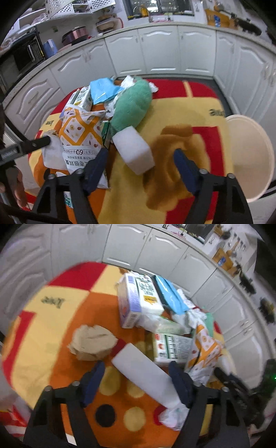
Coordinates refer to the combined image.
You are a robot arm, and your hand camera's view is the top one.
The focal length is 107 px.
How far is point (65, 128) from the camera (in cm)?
12.7
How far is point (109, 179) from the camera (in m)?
0.142
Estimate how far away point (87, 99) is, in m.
0.249
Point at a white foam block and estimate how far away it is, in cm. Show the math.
Pixel: (133, 149)
Edge pixels: (122, 158), (146, 142)
Apparent size = √((146 - 122)² + (158 - 142)²) = 29 px
Actual size ≈ 2.9 cm
Distance = focal length × actual size / apparent size = 107 × 2.9 / 29 = 10.7 cm
